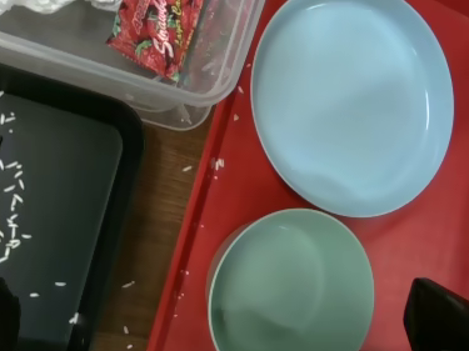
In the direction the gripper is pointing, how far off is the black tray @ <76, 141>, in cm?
~17.4 cm

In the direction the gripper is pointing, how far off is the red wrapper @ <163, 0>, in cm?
~22.1 cm

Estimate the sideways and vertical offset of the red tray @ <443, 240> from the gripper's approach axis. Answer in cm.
Right 20.4 cm, down 15.1 cm

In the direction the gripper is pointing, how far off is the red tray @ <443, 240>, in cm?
~21.7 cm

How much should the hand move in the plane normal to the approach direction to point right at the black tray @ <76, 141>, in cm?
Left 9.0 cm, down 3.7 cm

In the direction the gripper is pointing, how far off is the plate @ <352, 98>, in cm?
~24.8 cm

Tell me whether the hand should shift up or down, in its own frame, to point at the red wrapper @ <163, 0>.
Up

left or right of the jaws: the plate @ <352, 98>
Right

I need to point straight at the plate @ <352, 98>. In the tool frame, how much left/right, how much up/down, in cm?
Right 11.4 cm, down 3.1 cm

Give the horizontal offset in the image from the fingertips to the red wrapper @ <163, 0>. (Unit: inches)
Left 1.3 in

